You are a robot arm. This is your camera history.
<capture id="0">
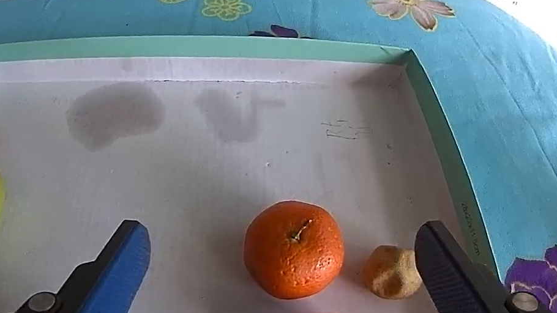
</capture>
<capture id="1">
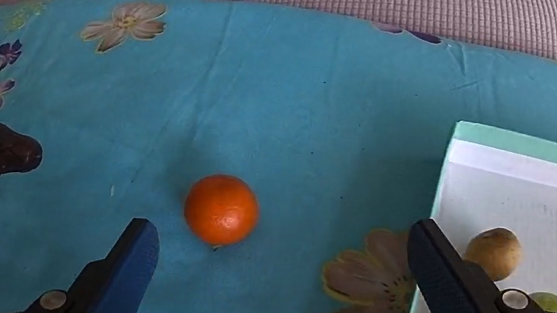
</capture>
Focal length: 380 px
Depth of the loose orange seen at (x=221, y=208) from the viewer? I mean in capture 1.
roughly 0.166 m
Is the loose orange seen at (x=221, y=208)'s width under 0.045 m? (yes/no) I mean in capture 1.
yes
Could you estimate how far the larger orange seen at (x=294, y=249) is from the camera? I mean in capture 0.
roughly 0.129 m
